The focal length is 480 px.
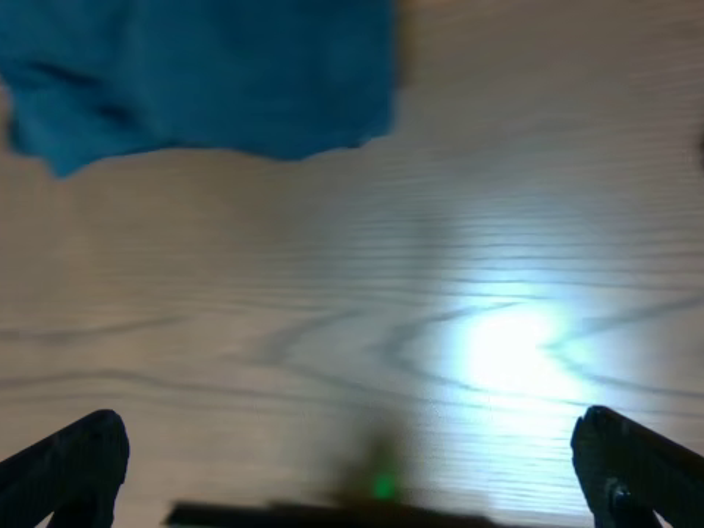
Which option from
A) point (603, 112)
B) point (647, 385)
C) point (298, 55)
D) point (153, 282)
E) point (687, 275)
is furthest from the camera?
point (153, 282)

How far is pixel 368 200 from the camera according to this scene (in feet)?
1.006

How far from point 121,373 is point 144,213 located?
0.159 metres

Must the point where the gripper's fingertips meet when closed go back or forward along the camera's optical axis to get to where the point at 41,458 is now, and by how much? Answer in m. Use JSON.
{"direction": "back", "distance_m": 0.024}

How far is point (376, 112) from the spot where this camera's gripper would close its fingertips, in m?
0.169

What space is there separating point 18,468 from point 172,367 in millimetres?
353

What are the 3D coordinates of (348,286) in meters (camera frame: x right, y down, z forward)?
(-0.003, 0.016, 0.333)

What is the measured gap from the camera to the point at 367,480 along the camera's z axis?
1.306ft

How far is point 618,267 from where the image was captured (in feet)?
0.940

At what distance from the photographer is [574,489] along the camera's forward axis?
0.354 metres

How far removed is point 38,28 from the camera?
0.774ft

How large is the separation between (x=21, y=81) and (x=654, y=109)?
1.125ft

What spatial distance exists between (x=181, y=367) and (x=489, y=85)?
0.317 m

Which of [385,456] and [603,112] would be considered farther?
[385,456]

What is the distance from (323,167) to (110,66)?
0.427 ft

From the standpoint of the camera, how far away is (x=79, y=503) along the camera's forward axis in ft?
0.269

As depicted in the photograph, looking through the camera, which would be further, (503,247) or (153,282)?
(153,282)

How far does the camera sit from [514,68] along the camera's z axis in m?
0.259

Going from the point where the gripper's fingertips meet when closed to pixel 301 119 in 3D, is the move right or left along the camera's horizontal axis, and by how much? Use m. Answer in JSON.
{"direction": "left", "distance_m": 0.022}

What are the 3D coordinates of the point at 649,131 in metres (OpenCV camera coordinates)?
(0.161, -0.072, 0.256)

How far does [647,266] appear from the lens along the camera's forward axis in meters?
0.282

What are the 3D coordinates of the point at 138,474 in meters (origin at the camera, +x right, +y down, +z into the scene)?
(-0.210, 0.207, 0.465)

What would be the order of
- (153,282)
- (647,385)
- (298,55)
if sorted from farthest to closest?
(153,282) > (647,385) > (298,55)

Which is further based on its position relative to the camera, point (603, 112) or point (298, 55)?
point (603, 112)

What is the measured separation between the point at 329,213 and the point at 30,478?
25.8 cm

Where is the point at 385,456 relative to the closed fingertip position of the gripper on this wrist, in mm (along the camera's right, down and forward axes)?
(28, 122, 289)

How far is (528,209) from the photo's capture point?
0.286m
